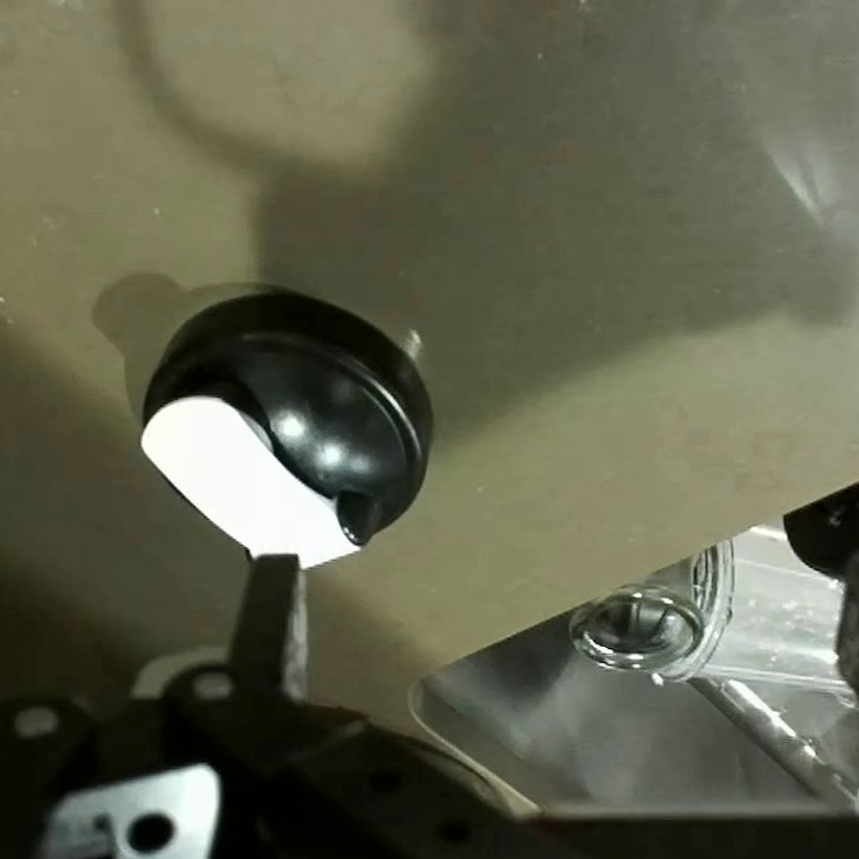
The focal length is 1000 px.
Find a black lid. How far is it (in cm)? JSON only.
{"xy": [272, 351], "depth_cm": 30.0}
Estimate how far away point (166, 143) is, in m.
0.281
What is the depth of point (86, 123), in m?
0.280
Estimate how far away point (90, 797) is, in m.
0.107
